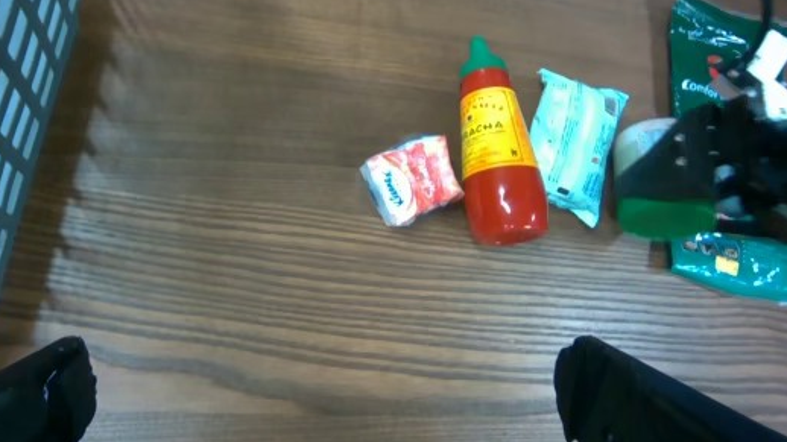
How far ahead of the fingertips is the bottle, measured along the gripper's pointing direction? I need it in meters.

~0.267 metres

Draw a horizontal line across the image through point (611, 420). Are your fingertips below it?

No

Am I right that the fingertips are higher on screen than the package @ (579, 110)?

No

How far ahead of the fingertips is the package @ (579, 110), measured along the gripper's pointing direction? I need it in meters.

~0.344 metres

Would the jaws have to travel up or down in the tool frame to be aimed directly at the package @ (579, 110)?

Down

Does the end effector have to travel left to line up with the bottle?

No

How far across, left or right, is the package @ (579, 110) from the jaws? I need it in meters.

Right by 0.215 metres

